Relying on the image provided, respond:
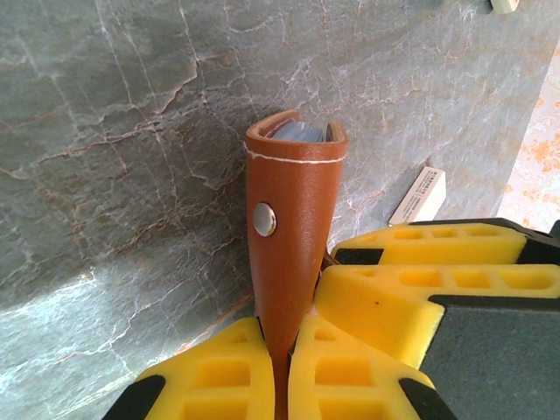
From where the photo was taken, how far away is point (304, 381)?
0.201 ft

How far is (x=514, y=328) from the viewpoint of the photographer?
0.238ft

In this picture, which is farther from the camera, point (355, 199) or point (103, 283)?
point (355, 199)

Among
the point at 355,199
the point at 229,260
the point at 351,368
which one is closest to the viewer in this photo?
the point at 351,368

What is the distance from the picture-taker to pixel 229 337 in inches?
3.11

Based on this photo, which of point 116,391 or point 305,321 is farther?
point 116,391

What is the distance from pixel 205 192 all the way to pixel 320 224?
0.060 metres

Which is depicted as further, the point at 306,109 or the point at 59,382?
the point at 306,109

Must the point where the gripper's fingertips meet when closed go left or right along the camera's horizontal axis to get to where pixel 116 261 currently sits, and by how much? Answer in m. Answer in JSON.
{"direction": "left", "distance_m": 0.048}

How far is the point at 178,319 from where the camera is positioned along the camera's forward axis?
0.126 meters

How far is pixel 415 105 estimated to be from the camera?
0.209 metres

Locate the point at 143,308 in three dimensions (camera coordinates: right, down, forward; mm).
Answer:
(-44, 32, 114)

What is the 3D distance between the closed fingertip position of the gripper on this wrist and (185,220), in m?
0.049

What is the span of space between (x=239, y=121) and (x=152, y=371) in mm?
81

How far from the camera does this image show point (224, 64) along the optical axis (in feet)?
0.347

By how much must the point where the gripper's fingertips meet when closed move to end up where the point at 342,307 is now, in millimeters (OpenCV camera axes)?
(18, -7, 4)

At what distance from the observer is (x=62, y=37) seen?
7.5 centimetres

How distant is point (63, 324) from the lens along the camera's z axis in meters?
0.096

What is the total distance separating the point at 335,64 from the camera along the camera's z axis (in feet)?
0.471

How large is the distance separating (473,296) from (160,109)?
0.306 feet

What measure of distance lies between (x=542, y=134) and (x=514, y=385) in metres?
0.583

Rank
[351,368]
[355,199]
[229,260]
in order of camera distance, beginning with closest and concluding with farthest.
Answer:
[351,368]
[229,260]
[355,199]

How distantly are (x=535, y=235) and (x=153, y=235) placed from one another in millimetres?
126

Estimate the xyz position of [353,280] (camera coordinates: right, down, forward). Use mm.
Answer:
(22, 19, 95)

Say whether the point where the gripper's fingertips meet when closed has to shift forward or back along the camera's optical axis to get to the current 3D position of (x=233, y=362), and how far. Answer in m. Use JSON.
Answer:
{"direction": "back", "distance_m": 0.023}

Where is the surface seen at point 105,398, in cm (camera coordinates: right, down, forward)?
(-5.7, 6.3, 11.4)
